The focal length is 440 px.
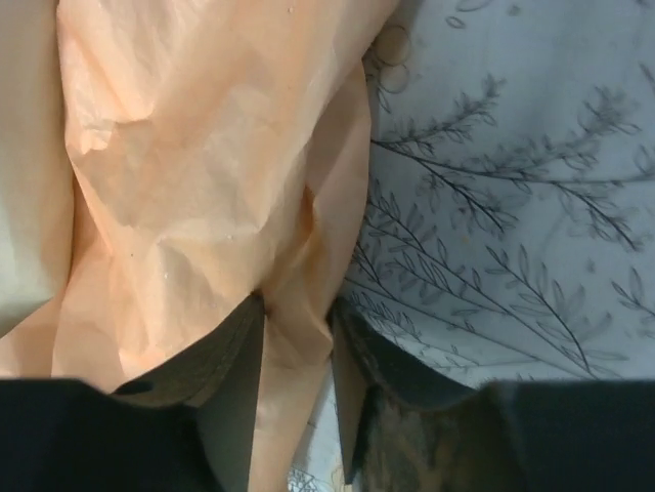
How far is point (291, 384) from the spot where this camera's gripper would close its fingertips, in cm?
2.8

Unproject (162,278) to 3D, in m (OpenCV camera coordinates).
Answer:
(-0.055, 0.011, 0.145)

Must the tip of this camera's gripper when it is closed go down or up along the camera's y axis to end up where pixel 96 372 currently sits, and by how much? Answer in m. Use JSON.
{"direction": "down", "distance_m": 0.034}

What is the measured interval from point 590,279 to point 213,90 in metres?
0.110

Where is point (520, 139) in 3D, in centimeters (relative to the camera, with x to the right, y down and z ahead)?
(4.5, -2.5, 10.6)

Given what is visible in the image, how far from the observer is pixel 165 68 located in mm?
134

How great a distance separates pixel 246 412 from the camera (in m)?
0.098

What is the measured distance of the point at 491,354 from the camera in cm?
12.6

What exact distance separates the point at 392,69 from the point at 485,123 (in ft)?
0.092

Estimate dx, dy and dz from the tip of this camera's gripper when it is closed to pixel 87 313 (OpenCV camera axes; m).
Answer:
(-0.092, 0.009, 0.033)

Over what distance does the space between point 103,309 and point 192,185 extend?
8.2 cm

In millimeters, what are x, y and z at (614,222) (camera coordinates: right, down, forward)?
(63, -5, 100)

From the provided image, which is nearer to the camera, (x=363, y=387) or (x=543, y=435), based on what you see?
(x=543, y=435)

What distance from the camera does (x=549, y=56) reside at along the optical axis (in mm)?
98

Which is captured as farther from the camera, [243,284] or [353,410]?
[243,284]

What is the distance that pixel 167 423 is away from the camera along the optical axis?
4.4cm

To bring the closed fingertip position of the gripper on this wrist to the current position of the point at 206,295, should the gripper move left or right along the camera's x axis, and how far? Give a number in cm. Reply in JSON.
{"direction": "left", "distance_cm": 3.0}

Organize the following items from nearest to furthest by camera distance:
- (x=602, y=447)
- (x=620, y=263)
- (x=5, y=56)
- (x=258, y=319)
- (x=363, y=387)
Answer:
(x=602, y=447), (x=363, y=387), (x=620, y=263), (x=258, y=319), (x=5, y=56)

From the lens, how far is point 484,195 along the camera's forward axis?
11.4 centimetres

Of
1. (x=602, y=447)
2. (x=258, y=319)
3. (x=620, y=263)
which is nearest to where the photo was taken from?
(x=602, y=447)

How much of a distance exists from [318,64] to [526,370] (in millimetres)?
96

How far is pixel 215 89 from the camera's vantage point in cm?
12.7

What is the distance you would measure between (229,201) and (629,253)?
100 mm

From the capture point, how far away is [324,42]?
0.350ft

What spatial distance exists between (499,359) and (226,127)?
0.330 feet

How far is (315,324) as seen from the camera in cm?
13.9

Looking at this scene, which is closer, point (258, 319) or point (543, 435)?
point (543, 435)
